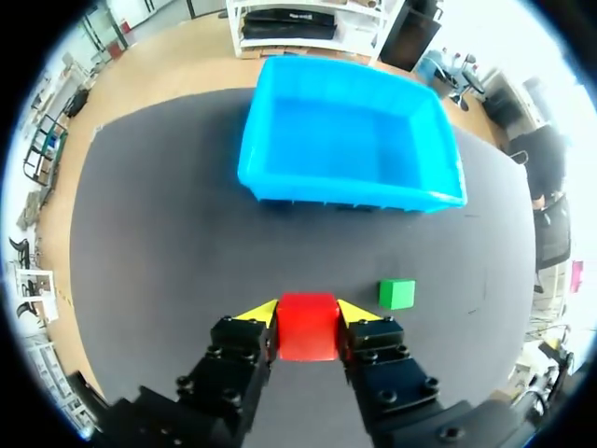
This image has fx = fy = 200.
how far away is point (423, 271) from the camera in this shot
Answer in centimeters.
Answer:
About 21.5 centimeters
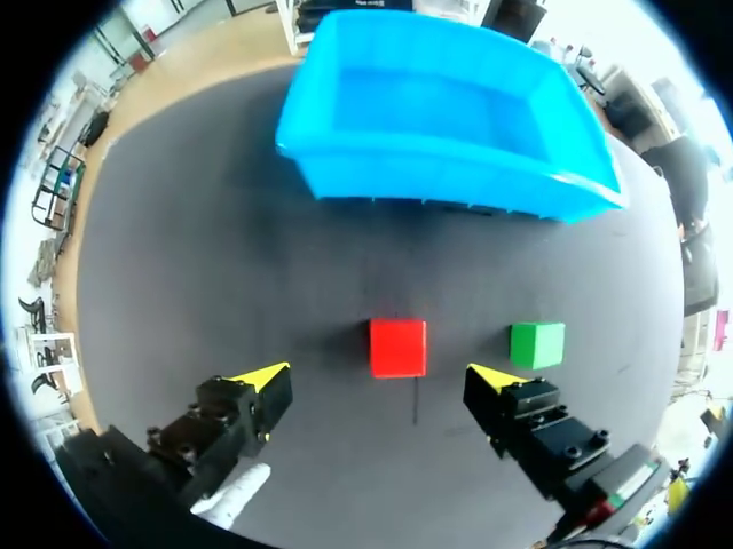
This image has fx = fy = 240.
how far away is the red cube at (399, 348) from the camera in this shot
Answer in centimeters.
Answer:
About 11.9 centimeters
